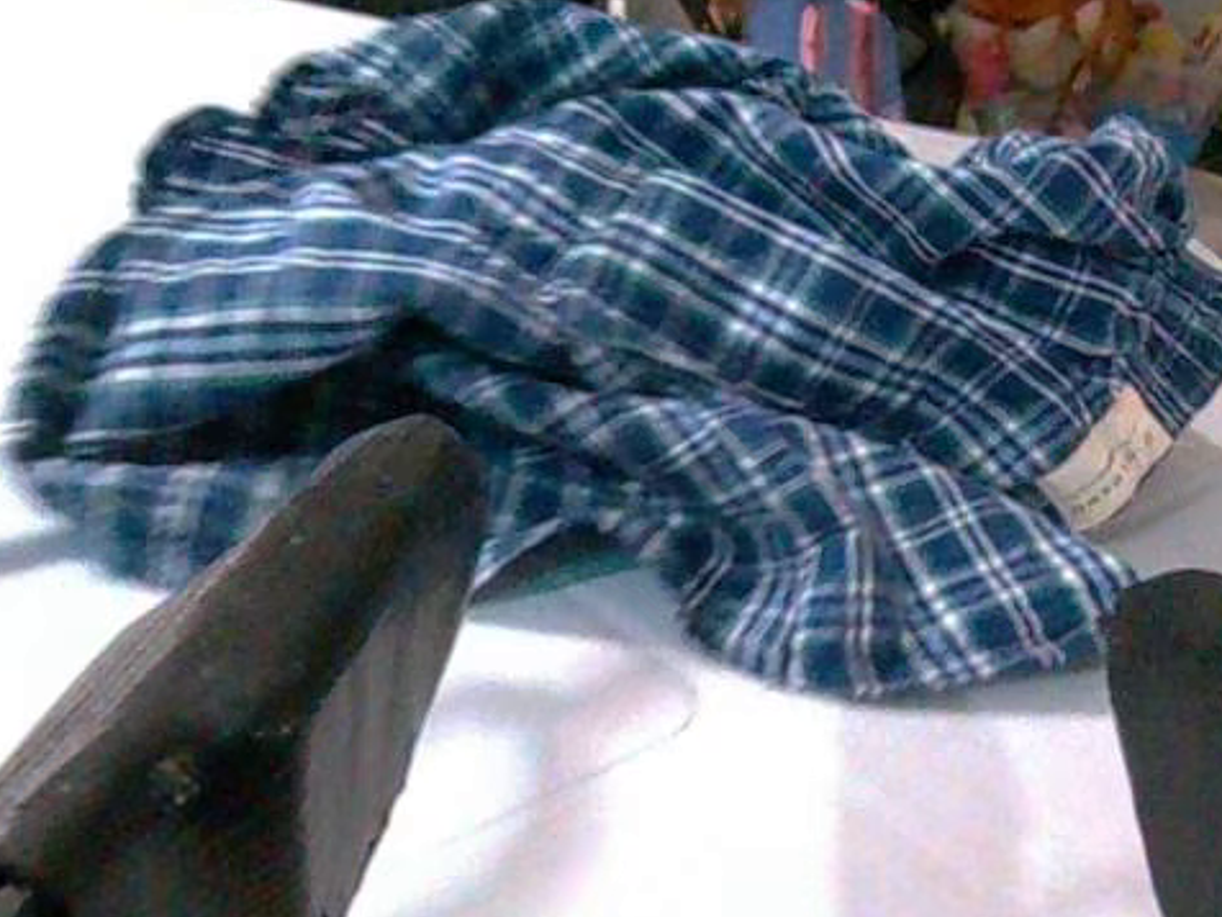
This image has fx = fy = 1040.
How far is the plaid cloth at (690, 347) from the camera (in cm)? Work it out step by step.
Physical size ≈ 26.7 cm
Opposite edges: (97, 249), (1178, 428)
Size in the image = √((1178 − 97)² + (428 − 249)²) = 1096 px
Distance from the camera = focal length × physical size ÷ size in the image = 1040 × 26.7 ÷ 1096 = 25.3 cm
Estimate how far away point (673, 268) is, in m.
0.240
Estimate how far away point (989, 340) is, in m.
0.248
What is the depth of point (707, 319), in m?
0.239
